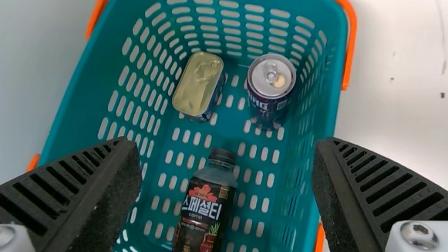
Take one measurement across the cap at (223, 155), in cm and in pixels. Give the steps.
True size ≈ 3.6 cm
Edges: (211, 152), (235, 158)
Size in the image = √((235 − 211)² + (158 − 152)²) = 25 px
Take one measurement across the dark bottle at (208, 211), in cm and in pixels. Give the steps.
True size ≈ 6.3 cm
Edges: (182, 205), (228, 217)
Size in the image = √((228 − 182)² + (217 − 205)²) = 48 px
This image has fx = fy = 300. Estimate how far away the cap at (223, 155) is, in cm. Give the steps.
Depth = focal length × true size / size in the image = 300 × 3.6 / 25 = 43.2 cm
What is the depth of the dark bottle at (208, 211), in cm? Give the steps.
Depth = focal length × true size / size in the image = 300 × 6.3 / 48 = 39.4 cm
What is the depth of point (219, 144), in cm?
48.1
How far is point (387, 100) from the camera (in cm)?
34.1
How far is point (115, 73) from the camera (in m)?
0.35
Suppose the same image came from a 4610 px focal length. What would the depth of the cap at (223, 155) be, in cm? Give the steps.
Depth = focal length × true size / size in the image = 4610 × 3.6 / 25 = 663.8 cm
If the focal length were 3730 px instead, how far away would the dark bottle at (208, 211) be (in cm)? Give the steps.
Depth = focal length × true size / size in the image = 3730 × 6.3 / 48 = 489.6 cm
